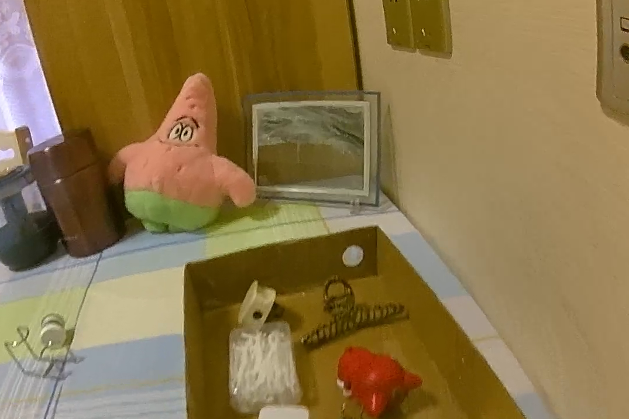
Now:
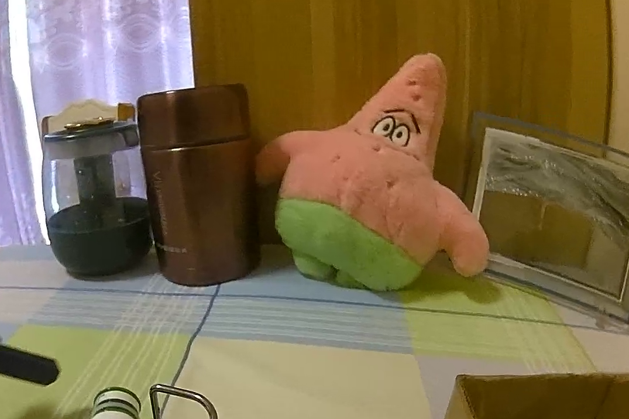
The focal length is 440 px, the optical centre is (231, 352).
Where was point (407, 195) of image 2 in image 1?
[190, 172]
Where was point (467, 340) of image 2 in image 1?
[243, 246]
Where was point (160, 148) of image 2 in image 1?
[48, 183]
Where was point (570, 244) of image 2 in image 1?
[322, 165]
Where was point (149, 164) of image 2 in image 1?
[44, 193]
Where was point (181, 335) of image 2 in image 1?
[81, 288]
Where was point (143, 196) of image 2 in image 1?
[45, 210]
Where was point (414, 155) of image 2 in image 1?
[195, 144]
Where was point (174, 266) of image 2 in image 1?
[74, 247]
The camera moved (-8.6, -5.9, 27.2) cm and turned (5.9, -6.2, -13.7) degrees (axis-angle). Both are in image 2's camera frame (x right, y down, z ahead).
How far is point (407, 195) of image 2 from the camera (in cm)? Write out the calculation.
In image 1: (190, 172)
Lens distortion: too large to triangulate
Estimated depth ~ 32.8 cm
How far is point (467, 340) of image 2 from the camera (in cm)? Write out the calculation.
In image 1: (243, 246)
Lens distortion: too large to triangulate
Estimated depth ~ 32.1 cm
